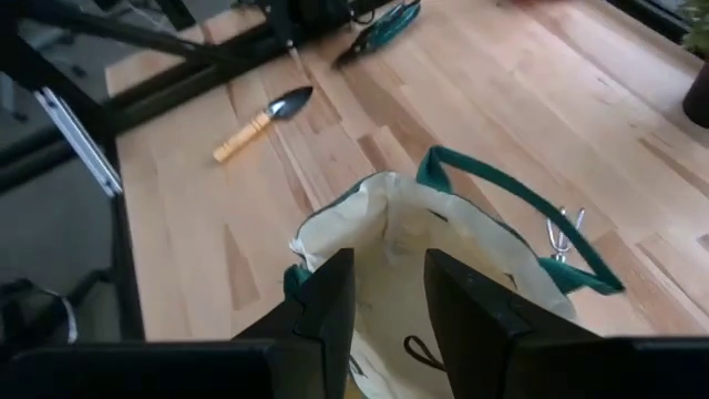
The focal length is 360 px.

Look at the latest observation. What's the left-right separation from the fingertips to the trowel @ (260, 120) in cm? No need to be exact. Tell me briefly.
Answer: Something like 15 cm to the left.
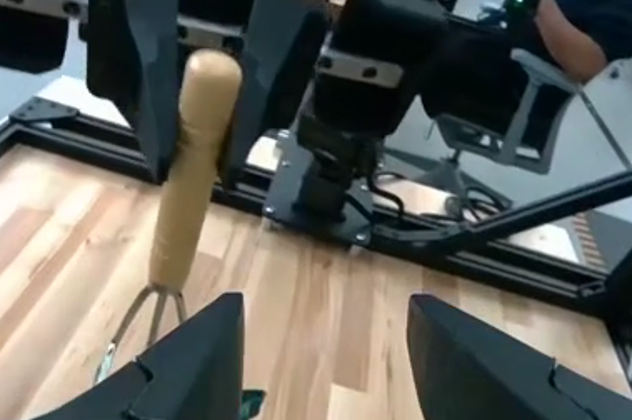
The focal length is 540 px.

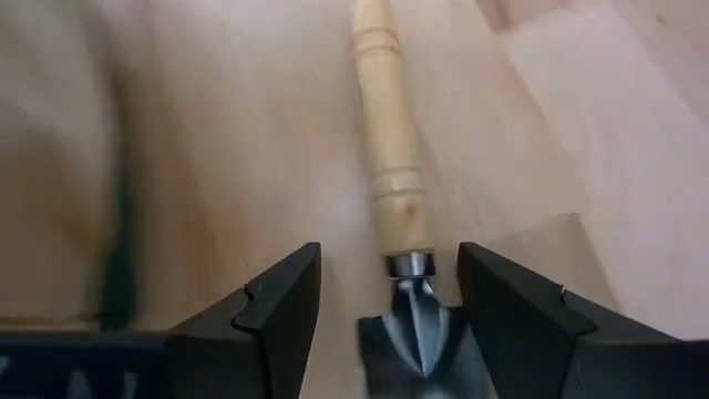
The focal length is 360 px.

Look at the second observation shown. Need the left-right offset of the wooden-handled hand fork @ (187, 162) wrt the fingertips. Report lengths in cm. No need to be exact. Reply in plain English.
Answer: 4 cm to the left to line up with the wooden-handled hand fork @ (187, 162).
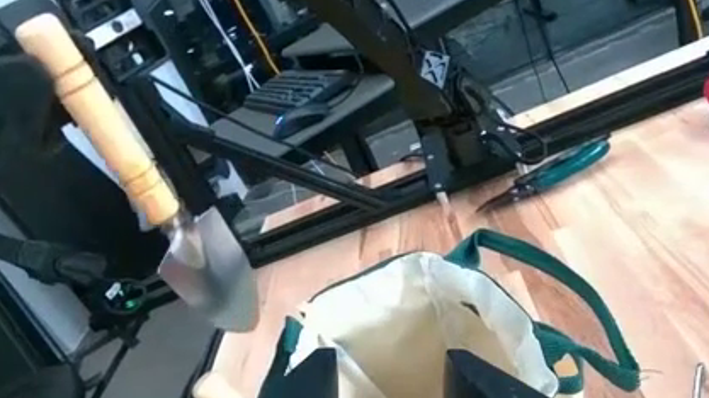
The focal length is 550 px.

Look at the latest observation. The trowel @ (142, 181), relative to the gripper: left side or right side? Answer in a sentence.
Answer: The answer is left.
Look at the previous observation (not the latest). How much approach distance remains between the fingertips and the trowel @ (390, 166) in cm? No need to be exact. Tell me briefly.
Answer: Around 1 cm to go.
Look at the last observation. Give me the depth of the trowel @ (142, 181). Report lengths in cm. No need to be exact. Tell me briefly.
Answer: About 25 cm.
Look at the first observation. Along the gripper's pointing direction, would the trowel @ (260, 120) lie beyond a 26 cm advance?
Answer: Yep
